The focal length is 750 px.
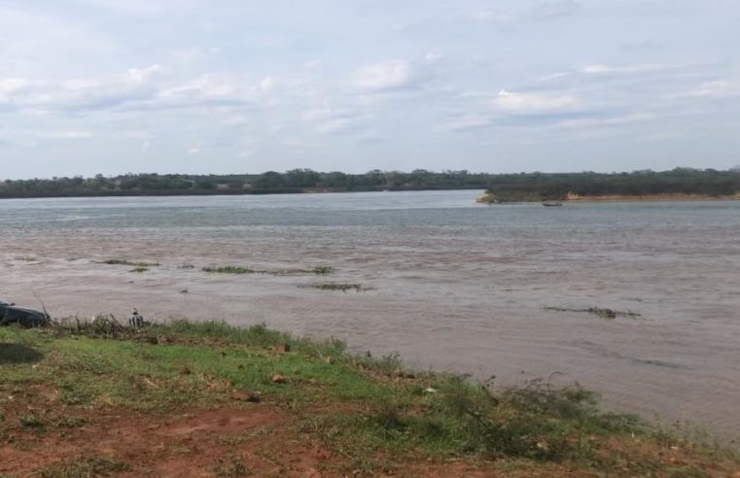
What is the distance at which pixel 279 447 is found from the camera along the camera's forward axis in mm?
6930

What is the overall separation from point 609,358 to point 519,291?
9.76 meters

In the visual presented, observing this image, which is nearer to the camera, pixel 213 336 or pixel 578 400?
pixel 578 400

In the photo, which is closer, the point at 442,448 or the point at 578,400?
the point at 442,448

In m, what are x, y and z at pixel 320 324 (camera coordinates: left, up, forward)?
(1.20, -2.09, 18.11)

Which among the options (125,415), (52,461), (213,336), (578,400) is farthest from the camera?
(213,336)

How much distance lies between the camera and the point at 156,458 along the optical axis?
657 centimetres

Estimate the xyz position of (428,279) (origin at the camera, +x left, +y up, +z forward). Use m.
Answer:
(-2.16, -1.49, 27.55)

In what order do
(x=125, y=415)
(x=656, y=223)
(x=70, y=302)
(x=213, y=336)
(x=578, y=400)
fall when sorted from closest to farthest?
(x=125, y=415) → (x=578, y=400) → (x=213, y=336) → (x=70, y=302) → (x=656, y=223)

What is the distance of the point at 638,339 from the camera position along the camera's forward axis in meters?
16.4

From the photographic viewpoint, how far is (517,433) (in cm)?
757

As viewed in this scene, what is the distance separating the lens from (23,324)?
13875 millimetres

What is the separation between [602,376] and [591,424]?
13.7 ft

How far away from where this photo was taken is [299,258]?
36.6m

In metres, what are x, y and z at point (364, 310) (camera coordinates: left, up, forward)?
(0.16, -1.95, 20.30)

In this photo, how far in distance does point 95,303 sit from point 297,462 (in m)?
17.0

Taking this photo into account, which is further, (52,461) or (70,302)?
(70,302)

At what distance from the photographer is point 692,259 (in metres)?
34.3

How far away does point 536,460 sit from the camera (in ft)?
22.9

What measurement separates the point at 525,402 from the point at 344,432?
10.6 ft

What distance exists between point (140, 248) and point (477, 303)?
28.5 meters

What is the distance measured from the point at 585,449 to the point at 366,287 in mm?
17921

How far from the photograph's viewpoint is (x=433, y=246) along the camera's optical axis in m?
42.9
